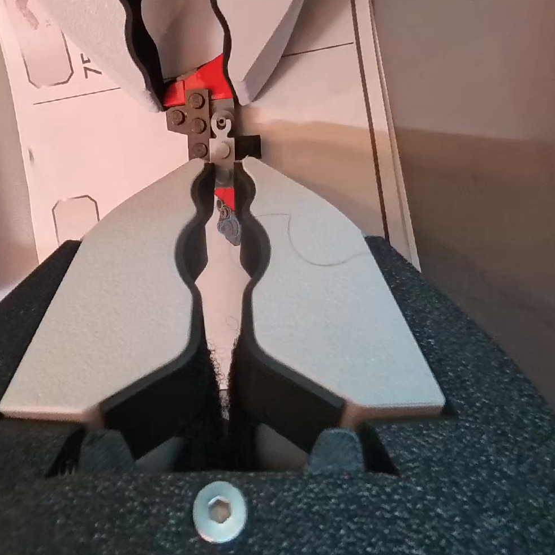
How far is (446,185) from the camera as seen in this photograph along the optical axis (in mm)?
159

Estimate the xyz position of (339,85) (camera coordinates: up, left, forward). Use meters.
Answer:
(0.067, -0.020, 0.148)

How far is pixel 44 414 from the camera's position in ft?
0.212

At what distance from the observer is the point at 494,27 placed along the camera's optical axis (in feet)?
0.478

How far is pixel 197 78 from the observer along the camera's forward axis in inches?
5.51

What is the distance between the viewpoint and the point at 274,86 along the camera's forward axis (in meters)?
0.147

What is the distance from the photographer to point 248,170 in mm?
116

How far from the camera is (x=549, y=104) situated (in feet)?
0.501

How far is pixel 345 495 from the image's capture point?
0.058 m

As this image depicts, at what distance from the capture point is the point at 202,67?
5.49 inches
